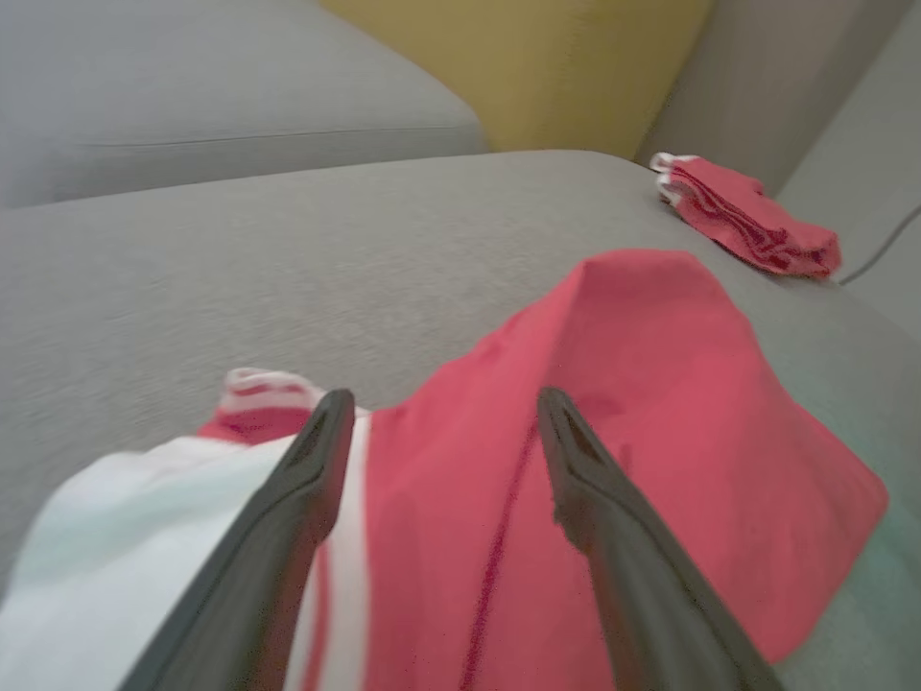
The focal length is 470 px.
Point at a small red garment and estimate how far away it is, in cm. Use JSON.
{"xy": [717, 198], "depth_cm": 41.0}
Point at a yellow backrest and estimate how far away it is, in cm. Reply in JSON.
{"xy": [559, 65], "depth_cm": 61.5}
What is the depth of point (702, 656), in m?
0.053
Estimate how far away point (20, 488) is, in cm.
14.1
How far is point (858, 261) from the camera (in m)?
0.836
